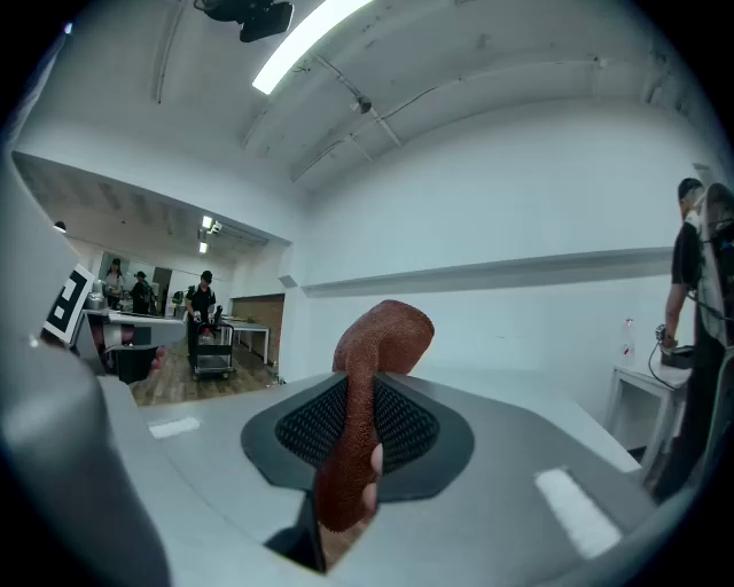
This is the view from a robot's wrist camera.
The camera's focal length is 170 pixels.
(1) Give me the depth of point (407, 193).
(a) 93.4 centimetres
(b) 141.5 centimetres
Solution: (b) 141.5 centimetres
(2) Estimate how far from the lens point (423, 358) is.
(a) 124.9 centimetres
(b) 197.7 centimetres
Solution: (a) 124.9 centimetres
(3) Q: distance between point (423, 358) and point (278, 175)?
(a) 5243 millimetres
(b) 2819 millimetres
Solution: (b) 2819 millimetres
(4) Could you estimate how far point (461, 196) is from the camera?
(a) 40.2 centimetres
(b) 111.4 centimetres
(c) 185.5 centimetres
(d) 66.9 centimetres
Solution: (b) 111.4 centimetres
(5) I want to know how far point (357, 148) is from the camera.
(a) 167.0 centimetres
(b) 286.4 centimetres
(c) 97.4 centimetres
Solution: (a) 167.0 centimetres
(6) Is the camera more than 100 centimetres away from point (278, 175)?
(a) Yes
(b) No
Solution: (a) Yes
